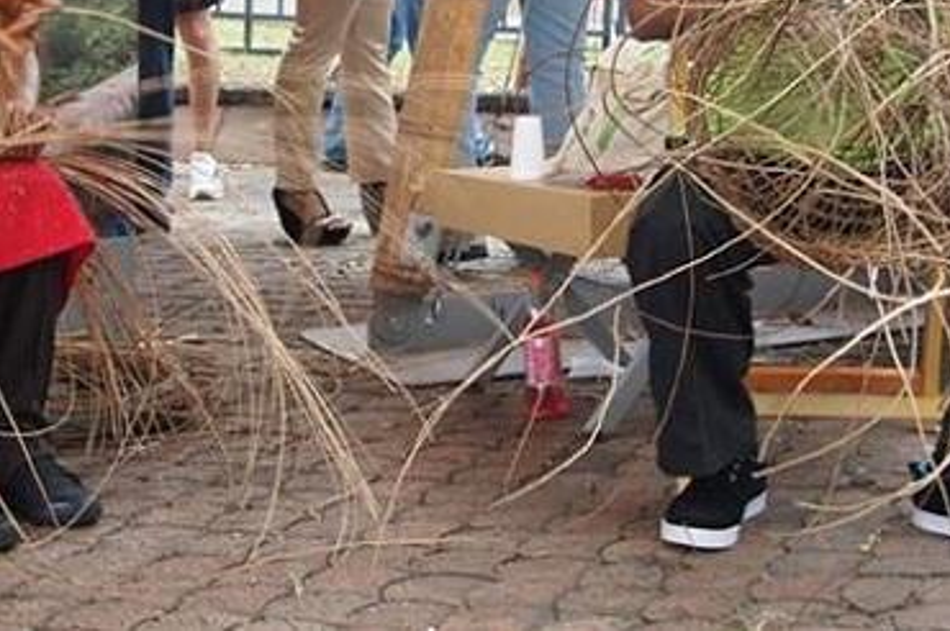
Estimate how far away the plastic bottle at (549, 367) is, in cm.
393.3
